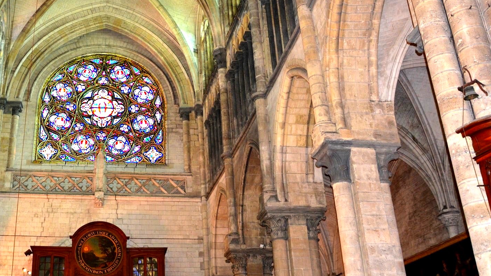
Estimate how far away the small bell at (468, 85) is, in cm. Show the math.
Opposite edges: (462, 68), (488, 94)
Physical size ≈ 33.5 cm
Size in the image = √((488 − 462)² + (94 − 68)²) = 37 px
Focal length ≈ 620 px
Depth = focal length × physical size / size in the image = 620 × 33.5 / 37 = 561.4 cm
